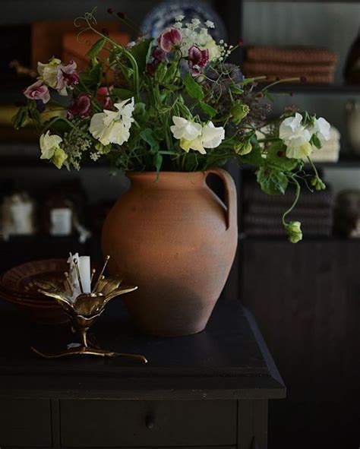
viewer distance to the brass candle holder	1.63 metres
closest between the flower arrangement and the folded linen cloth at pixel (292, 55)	the flower arrangement
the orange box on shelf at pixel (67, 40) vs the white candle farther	the orange box on shelf
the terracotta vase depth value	1.68 metres
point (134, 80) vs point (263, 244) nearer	point (134, 80)
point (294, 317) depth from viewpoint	2.70 metres
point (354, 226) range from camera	2.72 metres
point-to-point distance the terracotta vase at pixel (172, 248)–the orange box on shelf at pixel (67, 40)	1.09 metres
